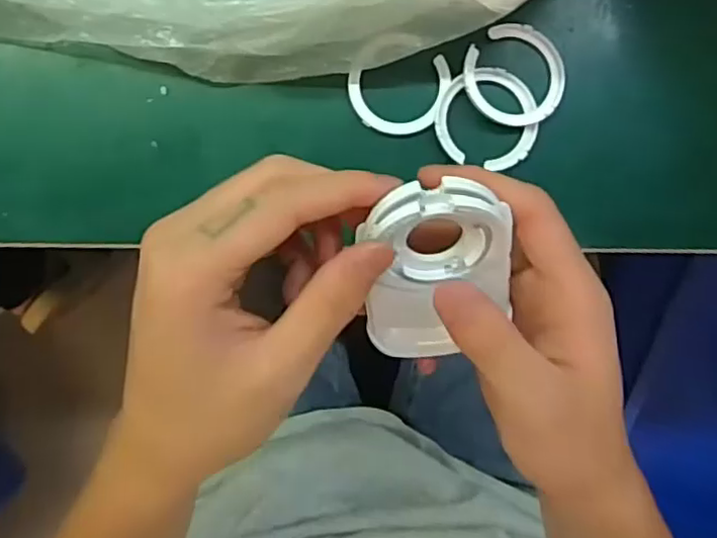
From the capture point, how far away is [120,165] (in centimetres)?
32.4

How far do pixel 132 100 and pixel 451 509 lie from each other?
327 mm

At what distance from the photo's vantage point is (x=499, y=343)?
23.1 centimetres

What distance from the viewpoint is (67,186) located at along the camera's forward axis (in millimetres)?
326

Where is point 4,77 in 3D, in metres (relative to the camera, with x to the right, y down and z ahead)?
(-0.183, -0.100, 0.322)

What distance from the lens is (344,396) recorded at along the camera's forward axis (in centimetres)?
54.1

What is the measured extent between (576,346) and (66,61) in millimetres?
277

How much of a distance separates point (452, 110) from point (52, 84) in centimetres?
20.5

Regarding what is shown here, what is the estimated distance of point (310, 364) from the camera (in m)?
0.222

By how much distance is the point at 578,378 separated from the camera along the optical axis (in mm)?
246

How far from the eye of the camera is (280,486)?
46.5 centimetres

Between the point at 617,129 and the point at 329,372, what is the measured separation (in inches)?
11.58

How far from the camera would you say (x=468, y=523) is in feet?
1.494

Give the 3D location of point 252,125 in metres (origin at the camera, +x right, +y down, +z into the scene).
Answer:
(-0.055, -0.075, 0.324)

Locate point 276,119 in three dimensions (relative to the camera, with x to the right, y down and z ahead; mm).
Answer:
(-42, -78, 322)

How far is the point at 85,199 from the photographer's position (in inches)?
12.88

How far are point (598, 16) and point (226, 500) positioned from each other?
37.5 cm

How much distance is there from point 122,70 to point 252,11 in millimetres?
89
